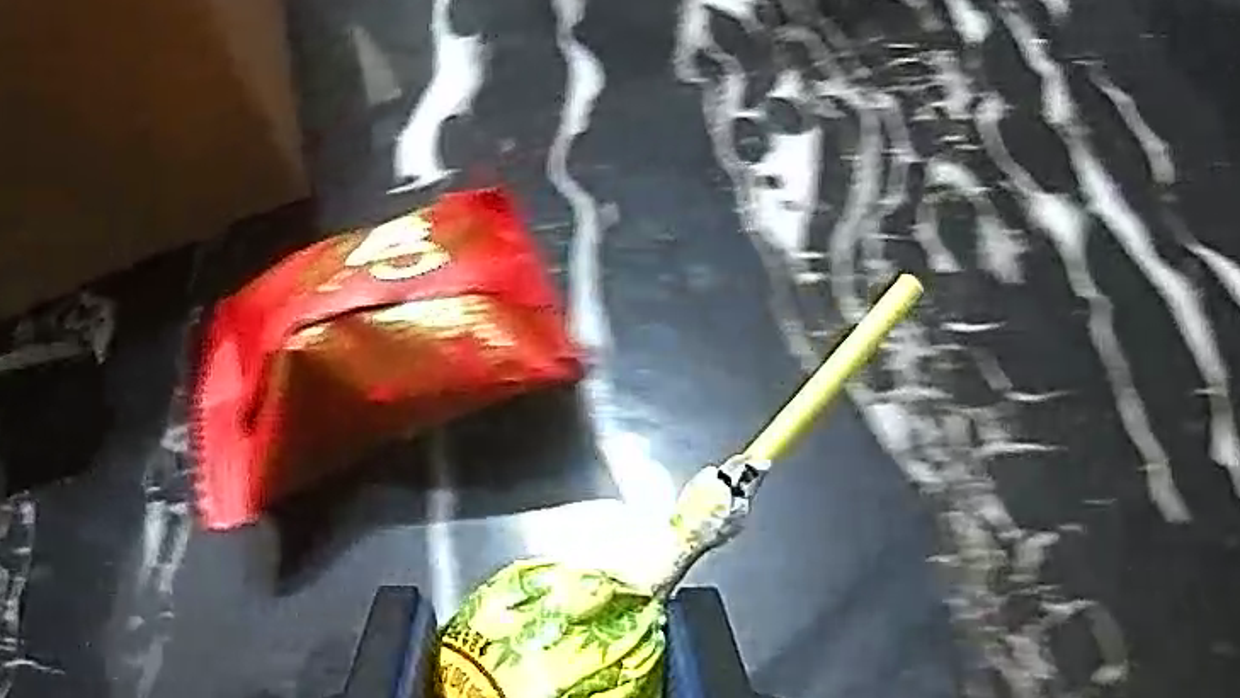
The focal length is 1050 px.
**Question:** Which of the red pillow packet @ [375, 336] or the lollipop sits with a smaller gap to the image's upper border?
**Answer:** The red pillow packet

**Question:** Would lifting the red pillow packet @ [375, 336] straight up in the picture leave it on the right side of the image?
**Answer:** No

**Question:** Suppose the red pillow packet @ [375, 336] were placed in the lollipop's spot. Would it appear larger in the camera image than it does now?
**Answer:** Yes

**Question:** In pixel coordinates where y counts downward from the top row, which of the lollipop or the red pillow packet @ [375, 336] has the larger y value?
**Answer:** The lollipop

